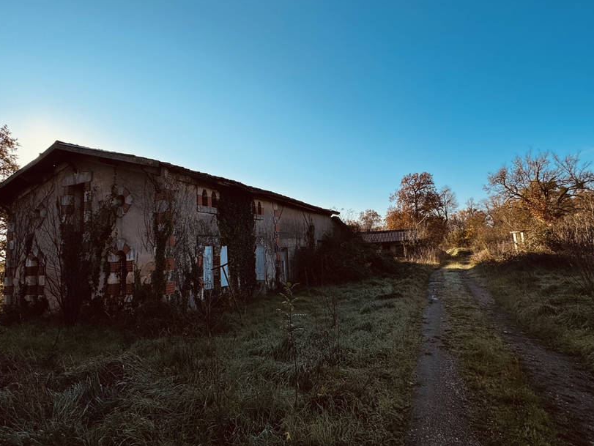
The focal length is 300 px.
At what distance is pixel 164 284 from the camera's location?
8.65 m

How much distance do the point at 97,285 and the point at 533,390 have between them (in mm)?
10435

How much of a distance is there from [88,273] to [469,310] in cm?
1190

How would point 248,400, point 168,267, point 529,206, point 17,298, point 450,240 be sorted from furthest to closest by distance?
point 450,240 > point 529,206 > point 17,298 > point 168,267 > point 248,400

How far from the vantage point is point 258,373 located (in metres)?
5.21

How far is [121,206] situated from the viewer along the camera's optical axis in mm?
9065

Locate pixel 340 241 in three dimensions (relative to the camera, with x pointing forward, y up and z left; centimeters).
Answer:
(1972, -114, -282)

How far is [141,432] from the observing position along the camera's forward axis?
3493 millimetres

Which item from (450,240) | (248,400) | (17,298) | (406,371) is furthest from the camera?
(450,240)

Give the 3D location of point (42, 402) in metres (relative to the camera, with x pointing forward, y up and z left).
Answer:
(3.88, -2.26, 3.23)

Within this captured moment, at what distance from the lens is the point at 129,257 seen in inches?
348

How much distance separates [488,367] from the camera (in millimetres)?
5491

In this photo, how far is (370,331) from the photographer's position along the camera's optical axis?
7428 millimetres

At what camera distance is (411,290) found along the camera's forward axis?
13.4 m

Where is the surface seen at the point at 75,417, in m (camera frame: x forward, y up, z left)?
(3.73, -2.34, 2.68)

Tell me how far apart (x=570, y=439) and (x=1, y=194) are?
16.5 m

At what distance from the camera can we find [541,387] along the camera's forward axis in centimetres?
485

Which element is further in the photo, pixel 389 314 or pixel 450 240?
pixel 450 240

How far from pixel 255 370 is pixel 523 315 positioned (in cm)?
768

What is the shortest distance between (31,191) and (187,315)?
26.3ft

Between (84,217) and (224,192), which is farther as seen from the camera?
(224,192)

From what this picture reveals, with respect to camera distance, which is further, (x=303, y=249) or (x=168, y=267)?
(x=303, y=249)

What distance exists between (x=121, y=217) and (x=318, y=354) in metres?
7.08
